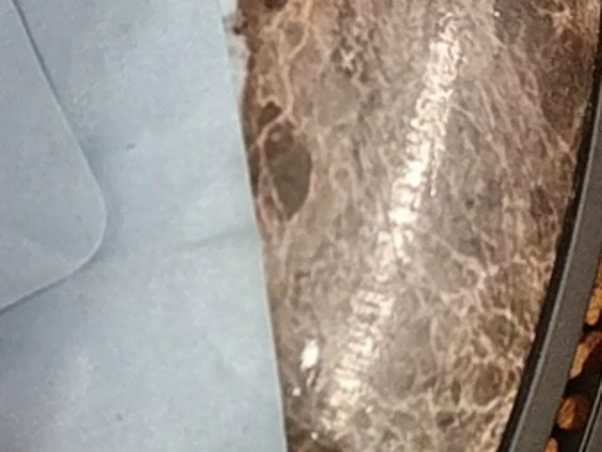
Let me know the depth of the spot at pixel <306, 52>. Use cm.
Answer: Somewhere near 10.7 cm.
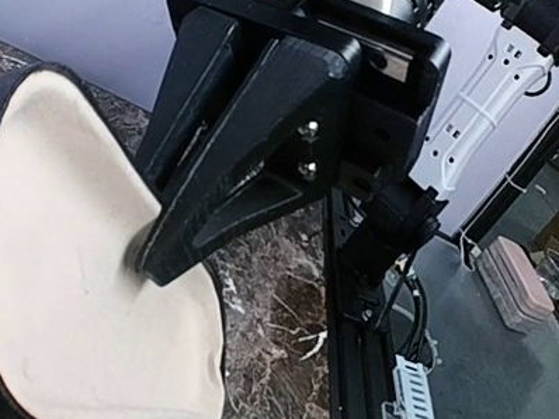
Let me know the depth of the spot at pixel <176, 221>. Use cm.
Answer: Somewhere near 12.9 cm.
